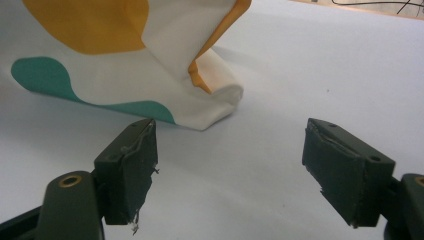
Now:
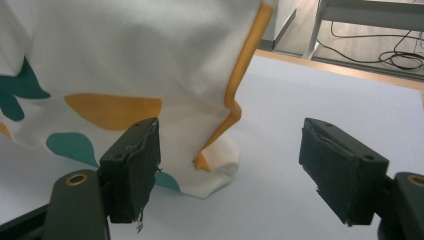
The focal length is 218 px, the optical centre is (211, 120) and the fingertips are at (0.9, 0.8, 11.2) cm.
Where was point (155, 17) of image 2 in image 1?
out of view
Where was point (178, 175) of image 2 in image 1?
[171, 104]
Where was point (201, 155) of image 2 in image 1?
[196, 66]
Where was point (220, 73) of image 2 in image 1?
out of view
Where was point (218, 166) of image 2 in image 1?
[219, 88]
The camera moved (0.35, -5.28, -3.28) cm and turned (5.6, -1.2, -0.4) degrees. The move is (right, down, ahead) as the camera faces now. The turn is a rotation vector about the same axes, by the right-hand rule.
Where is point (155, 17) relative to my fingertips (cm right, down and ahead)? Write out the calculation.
Same point in image 1: out of view, so can't triangulate
Estimated depth ~ 11.9 cm
Right of the camera = (x - centre x) * depth / focal length = (155 - 211) * 11.9 / 218 = -3.1 cm
Down from the camera = (y - centre y) * depth / focal length = (17 - 120) * 11.9 / 218 = -5.6 cm
From the fingertips = (right, down, depth) - fingertips = (-3.1, -5.6, 11.9) - (0.9, 0.8, 11.2) = (-4.0, -6.4, 0.7) cm
Between the fingers? no
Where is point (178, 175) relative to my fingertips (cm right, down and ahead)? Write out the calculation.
Same point in image 1: (171, 104)
Lens distortion: small
Without the rotation = (171, 104) rotated by (-5.6, 1.2, 0.4) degrees = (176, 125)
Disparity in y = 125 - 175 = -50 px
Pixels from centre = 125 - 120 = 5 px
Depth = (focal length * move down - pixels from centre * move ahead) / disparity = (218 * (-5.28) - 5 * (-3.28)) / (-50) = (-1151.04 - (-16.4)) / (-50) = -1134.64 / (-50) = 22.7 cm
Right of the camera = (x - centre x) * depth / focal length = (178 - 211) * 22.7 / 218 = -3.4 cm
Down from the camera = (y - centre y) * depth / focal length = (175 - 120) * 22.7 / 218 = 5.7 cm
From the fingertips = (right, down, depth) - fingertips = (-3.4, 5.7, 22.7) - (0.9, 0.8, 11.2) = (-4.3, 4.9, 11.5) cm
Between the fingers? no
